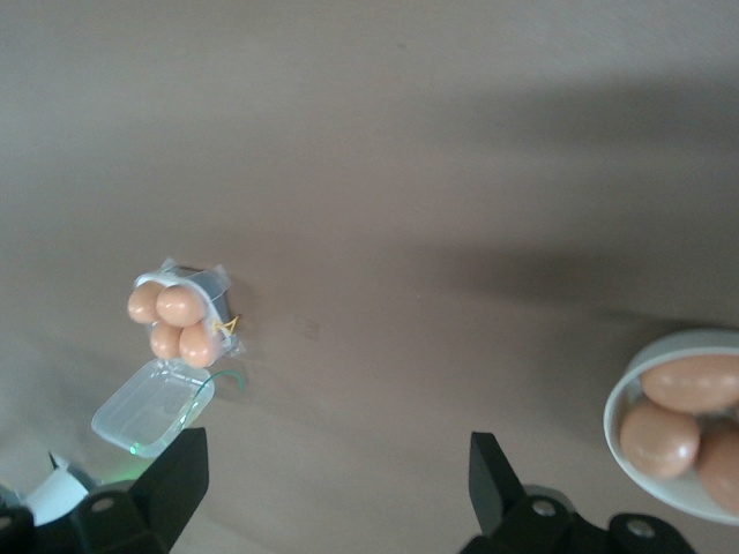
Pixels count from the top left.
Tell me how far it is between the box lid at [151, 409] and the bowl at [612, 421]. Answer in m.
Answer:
roughly 0.434 m
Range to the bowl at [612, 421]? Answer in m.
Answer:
roughly 0.284 m
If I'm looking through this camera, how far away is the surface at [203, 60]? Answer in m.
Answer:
roughly 0.375 m
